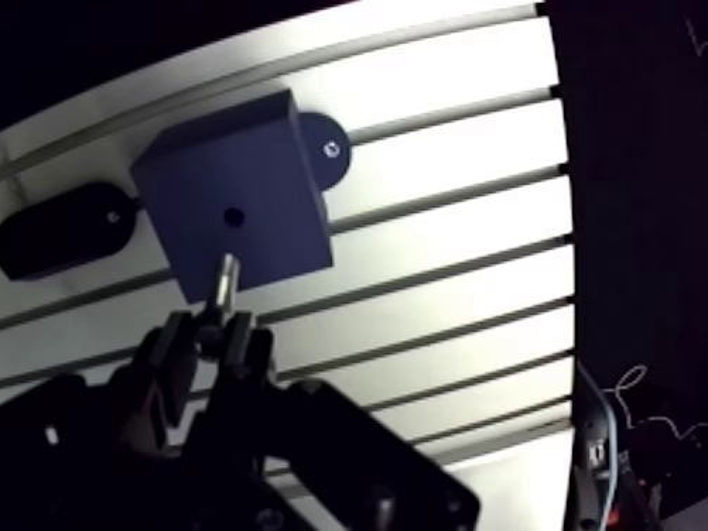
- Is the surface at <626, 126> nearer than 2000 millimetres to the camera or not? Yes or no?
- Yes
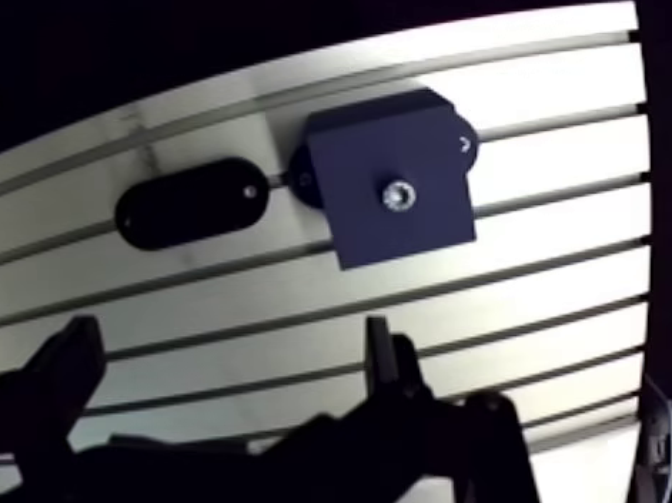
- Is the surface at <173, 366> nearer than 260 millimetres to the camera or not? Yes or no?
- No
